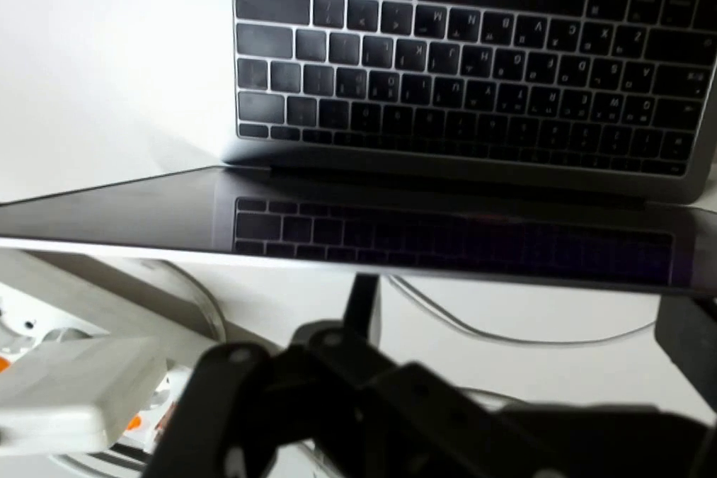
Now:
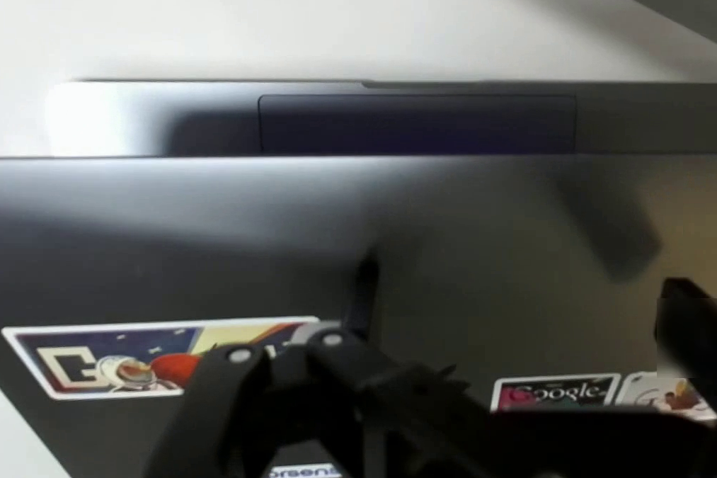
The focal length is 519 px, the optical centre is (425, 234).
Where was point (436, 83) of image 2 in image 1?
out of view
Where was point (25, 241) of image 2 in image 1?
out of view
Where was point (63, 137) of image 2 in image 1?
out of view
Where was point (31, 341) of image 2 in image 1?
out of view
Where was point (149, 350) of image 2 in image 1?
out of view
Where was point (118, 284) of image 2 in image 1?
out of view
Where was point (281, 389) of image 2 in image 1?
on the gripper
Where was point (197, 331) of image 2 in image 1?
out of view
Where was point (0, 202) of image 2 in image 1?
out of view
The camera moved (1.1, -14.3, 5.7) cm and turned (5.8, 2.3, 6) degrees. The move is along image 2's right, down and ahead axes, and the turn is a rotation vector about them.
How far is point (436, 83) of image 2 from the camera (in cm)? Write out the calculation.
Match in image 1: out of view, so can't triangulate
Estimated depth ≈ 22.2 cm
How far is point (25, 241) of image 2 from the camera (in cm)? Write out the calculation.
Match in image 1: out of view, so can't triangulate
Estimated depth ≈ 13.9 cm
